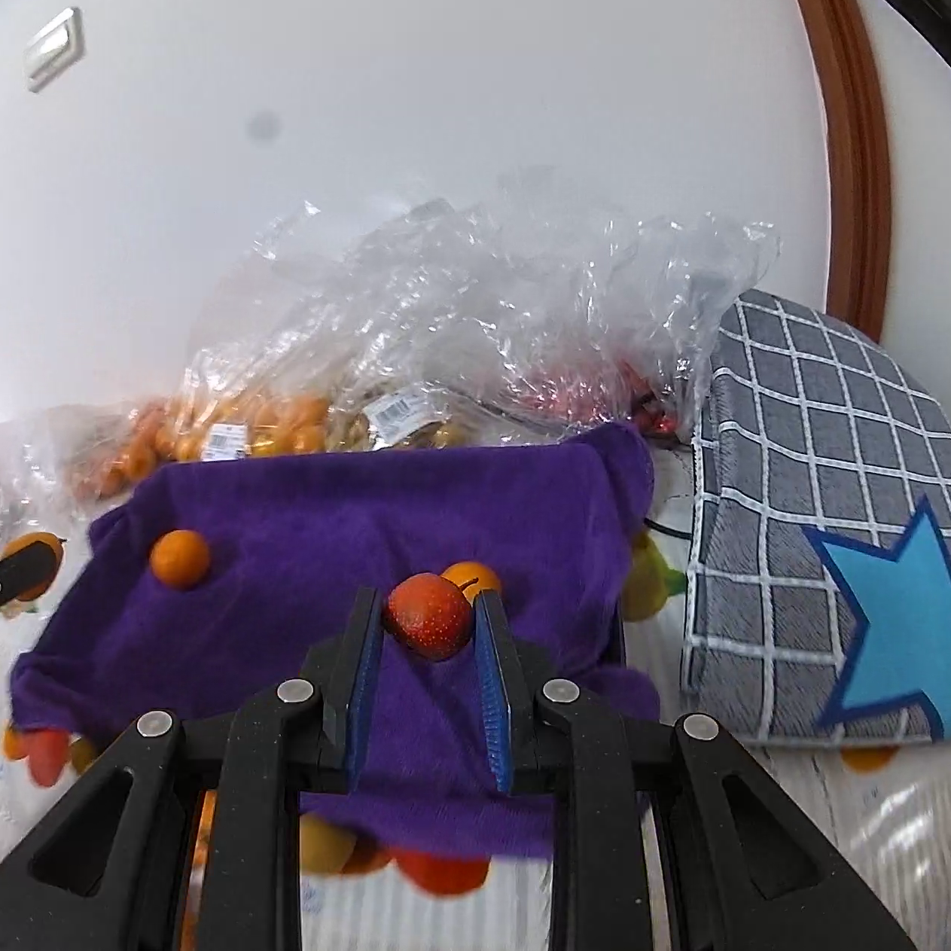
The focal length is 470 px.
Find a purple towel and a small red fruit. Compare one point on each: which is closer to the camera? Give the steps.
Purple towel: pixel (295, 531), depth ≈ 30.1 cm
Small red fruit: pixel (428, 616), depth ≈ 10.8 cm
Depths: 10.8 < 30.1
Closer to the camera: small red fruit
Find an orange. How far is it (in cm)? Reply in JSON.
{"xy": [182, 551], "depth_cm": 26.5}
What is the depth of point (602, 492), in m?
0.232
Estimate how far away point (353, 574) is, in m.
0.260
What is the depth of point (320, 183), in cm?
34.4
